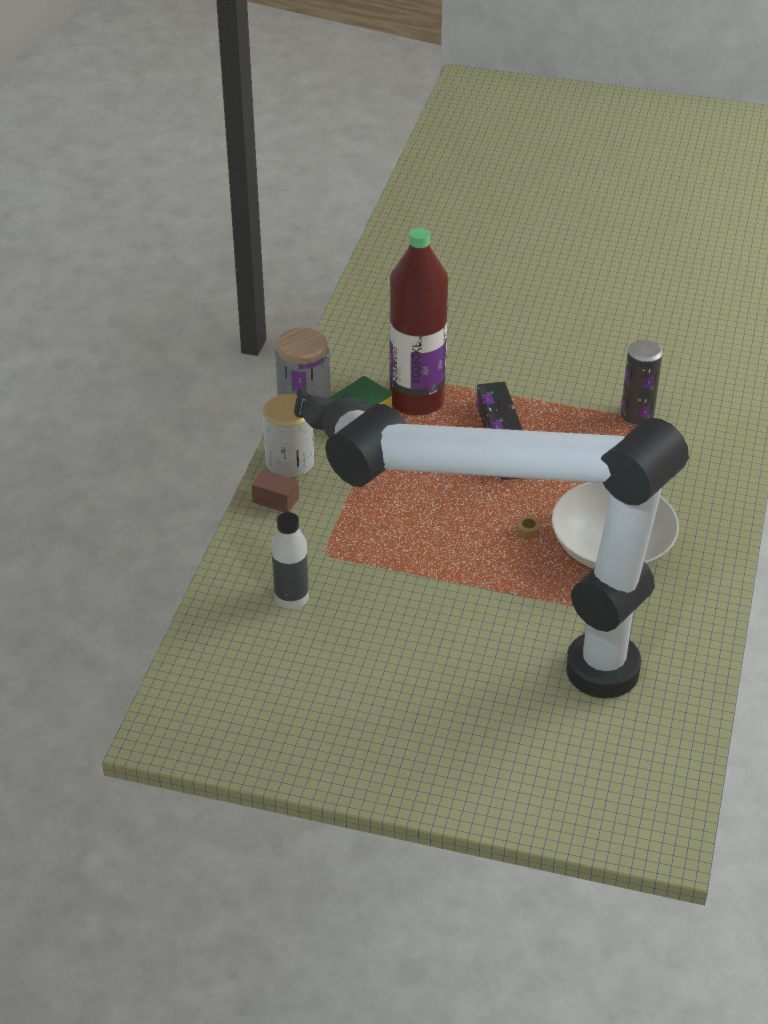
depth of the jar at <303, 363> ... 2.62 m.
est. distance the jar at <303, 363> to the spot at pixel <652, 255> ... 0.76 m.
distant one of the spot at pixel <580, 554>, the spot at pixel <385, 295> ... The spot at pixel <385, 295>.
z offset the spot at pixel <94, 193> from the bottle at <418, 328> ... 2.03 m.
the spot at pixel <223, 993> observed depth ... 2.84 m.
camera range to the spot at pixel <398, 480> ... 2.60 m.
